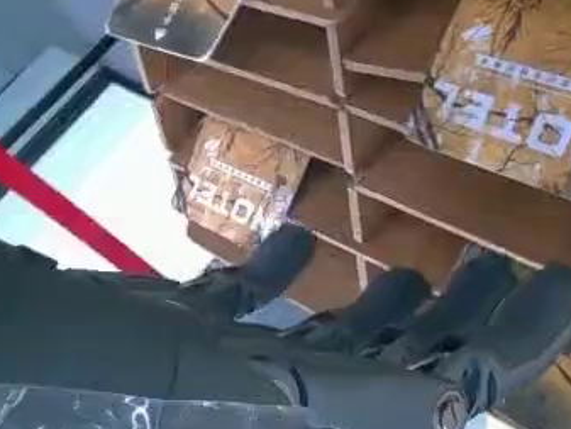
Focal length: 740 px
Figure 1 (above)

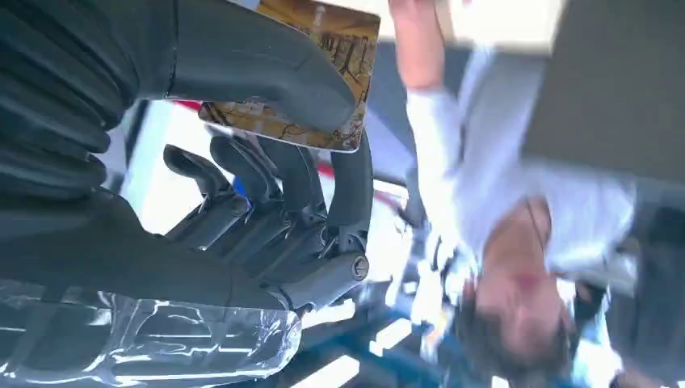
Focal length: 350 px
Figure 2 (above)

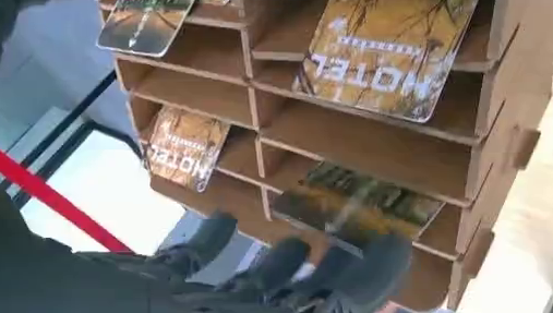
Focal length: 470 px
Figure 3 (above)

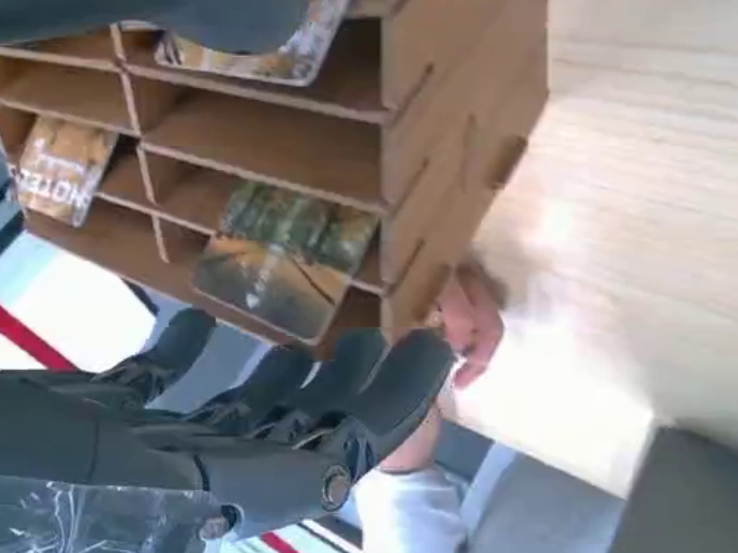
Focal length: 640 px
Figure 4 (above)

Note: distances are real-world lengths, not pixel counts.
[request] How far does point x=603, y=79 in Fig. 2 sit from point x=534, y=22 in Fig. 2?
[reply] 199 mm.
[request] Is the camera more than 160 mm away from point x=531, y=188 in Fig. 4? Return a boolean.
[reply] True
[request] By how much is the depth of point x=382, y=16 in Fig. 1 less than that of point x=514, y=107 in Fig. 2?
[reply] 448 mm.
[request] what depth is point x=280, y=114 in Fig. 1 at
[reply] 235 mm.
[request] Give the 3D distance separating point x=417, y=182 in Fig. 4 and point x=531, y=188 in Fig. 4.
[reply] 133 mm.
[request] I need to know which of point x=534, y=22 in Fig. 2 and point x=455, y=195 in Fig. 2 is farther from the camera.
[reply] Point x=455, y=195 in Fig. 2.
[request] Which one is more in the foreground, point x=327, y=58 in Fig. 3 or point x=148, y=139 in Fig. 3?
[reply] Point x=327, y=58 in Fig. 3.
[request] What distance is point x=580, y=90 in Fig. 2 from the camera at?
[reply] 304 mm.
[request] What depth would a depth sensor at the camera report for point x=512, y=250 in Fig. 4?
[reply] 330 mm.
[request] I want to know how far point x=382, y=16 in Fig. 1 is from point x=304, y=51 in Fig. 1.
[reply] 31 mm.
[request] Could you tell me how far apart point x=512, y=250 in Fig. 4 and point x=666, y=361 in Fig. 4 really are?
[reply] 96 mm.
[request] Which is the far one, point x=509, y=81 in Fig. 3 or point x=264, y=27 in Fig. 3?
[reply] Point x=264, y=27 in Fig. 3.
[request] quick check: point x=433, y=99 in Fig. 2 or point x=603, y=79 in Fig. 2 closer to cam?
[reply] Point x=603, y=79 in Fig. 2.
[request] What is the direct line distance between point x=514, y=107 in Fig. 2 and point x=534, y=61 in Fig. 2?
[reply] 83 mm.
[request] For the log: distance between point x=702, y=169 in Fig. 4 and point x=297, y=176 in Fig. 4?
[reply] 149 mm.
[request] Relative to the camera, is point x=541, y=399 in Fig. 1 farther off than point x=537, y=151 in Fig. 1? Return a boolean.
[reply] True
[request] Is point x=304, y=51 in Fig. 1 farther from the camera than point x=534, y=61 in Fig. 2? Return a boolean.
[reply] False
